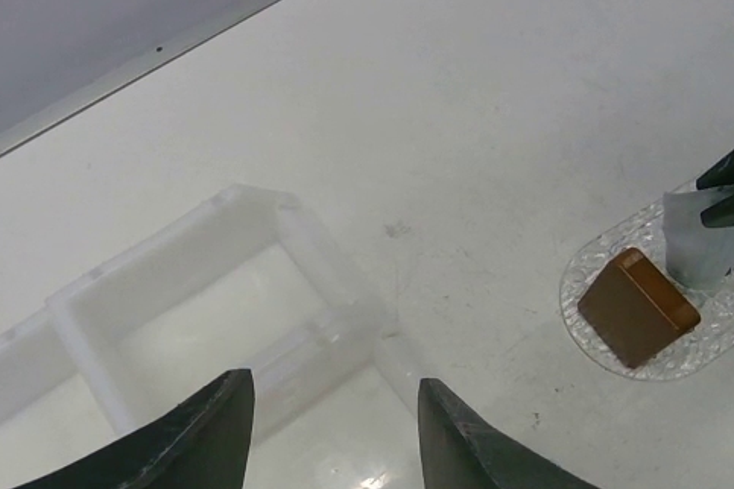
Q: How far am I from the brown block seen at [637, 312], measured at the fingertips in m? Tell me briefly.
A: Close to 0.276m.
